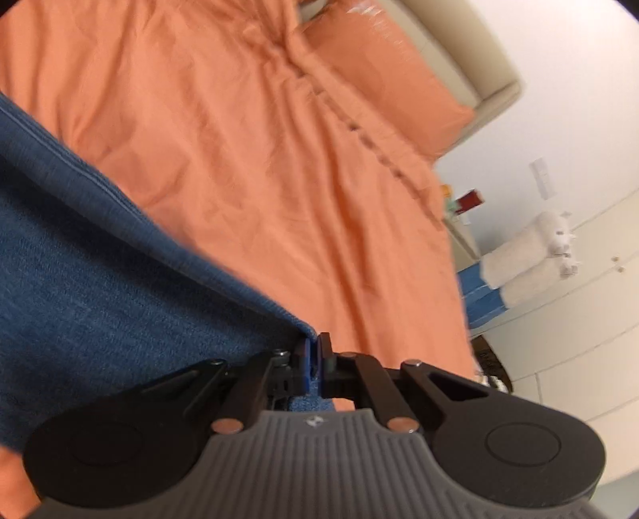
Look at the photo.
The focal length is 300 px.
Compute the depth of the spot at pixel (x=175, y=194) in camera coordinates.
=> ~24.2 cm
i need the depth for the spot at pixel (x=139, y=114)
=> ~23.7 cm
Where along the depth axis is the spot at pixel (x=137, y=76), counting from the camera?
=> ~24.9 cm
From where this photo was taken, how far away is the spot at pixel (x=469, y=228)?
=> ~148.8 cm
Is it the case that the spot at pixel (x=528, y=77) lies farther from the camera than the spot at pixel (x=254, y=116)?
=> Yes
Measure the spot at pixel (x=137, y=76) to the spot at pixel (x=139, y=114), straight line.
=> ~7.6 cm
